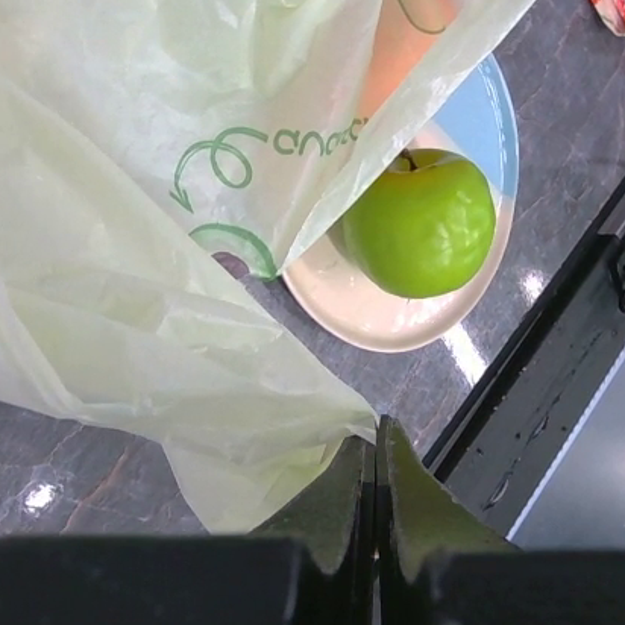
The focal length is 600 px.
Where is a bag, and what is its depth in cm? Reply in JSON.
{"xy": [8, 234], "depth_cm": 15.3}
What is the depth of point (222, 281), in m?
0.15
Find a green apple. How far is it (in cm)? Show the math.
Pixel: (420, 226)
Edges: (373, 281), (479, 170)
Size in the image = √((479 − 373)² + (281 − 170)²) = 153 px
Real size ≈ 7.7 cm
Depth = focal length × real size ÷ size in the image = 600 × 7.7 ÷ 153 = 30.2 cm
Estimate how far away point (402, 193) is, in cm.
28.5
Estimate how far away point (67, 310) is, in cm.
15.3
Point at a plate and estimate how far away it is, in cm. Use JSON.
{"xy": [474, 126], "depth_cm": 39.1}
